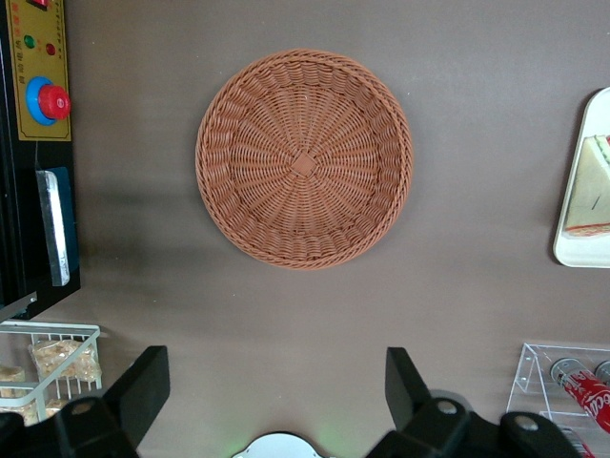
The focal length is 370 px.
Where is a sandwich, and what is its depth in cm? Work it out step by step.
Location: (593, 195)
Edges: (587, 137), (587, 236)
Apparent size = 236 − 137 = 99 px
Physical size ≈ 14.9 cm
Depth = focal length × physical size / apparent size = 370 × 14.9 / 99 = 55.7 cm
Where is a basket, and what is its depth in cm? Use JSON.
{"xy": [305, 158], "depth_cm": 53.5}
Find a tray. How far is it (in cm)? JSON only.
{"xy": [573, 243], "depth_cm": 57.2}
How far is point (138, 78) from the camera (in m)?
0.53
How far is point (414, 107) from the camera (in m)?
0.53
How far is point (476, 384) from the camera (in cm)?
65.4
